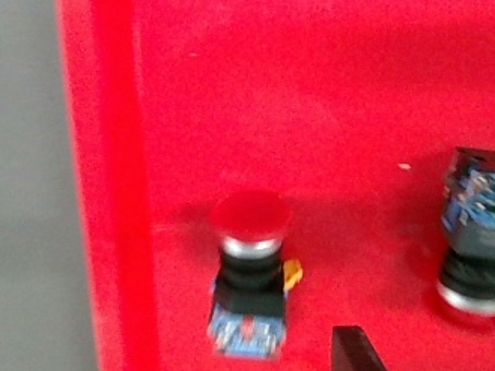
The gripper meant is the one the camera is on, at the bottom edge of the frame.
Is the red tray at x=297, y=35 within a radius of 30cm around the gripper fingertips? yes
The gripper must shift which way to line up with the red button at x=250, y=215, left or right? right
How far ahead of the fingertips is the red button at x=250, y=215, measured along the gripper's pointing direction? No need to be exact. 0.11m
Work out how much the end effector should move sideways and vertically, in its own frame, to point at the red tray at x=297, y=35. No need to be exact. right: 0.05m, then up: 0.10m
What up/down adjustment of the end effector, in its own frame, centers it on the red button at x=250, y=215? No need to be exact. up: 0.02m
